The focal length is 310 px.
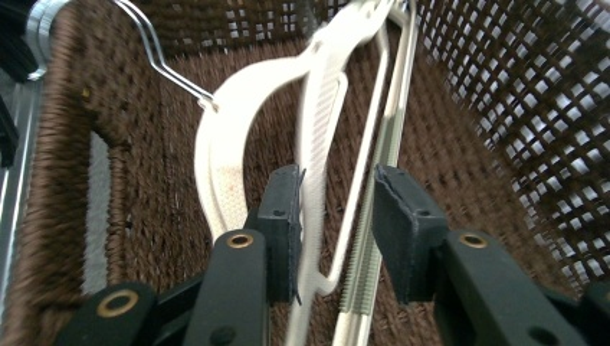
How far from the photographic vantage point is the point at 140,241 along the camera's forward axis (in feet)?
0.548

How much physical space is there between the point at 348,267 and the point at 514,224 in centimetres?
12.3

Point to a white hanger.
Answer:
(317, 137)

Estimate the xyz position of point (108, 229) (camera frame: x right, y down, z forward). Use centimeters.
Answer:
(-9.4, 2.7, 14.9)

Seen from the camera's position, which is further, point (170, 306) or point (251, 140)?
point (251, 140)

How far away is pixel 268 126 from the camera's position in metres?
0.258

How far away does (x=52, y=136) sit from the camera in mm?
116

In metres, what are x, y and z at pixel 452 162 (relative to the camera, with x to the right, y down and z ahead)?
(0.116, -0.008, 0.245)

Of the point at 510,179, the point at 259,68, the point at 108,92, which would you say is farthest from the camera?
the point at 510,179

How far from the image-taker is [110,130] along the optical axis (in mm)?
159

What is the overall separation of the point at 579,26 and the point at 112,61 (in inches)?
10.25

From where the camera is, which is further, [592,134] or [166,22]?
[166,22]

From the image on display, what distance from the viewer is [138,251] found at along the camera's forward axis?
16.2cm

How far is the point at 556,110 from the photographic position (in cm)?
19.3

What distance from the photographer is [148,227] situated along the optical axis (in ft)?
0.594

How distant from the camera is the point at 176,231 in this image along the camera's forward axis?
214 mm

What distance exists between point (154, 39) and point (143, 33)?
24 mm

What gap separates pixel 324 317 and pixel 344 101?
0.171 metres
